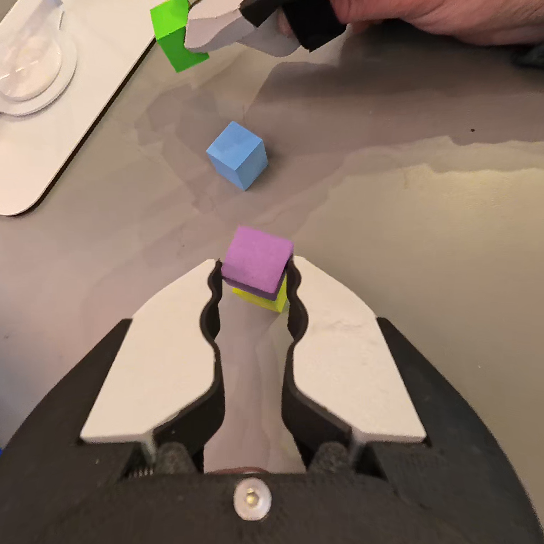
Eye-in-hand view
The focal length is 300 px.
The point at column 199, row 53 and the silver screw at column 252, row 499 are 24.4 centimetres apart.
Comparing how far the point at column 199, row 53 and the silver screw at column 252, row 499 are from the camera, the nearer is the silver screw at column 252, row 499.
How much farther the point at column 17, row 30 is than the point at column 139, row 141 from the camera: 5.0 centimetres.
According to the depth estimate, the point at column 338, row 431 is 6.3 centimetres from the camera.
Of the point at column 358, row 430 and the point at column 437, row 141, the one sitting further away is the point at column 437, row 141.
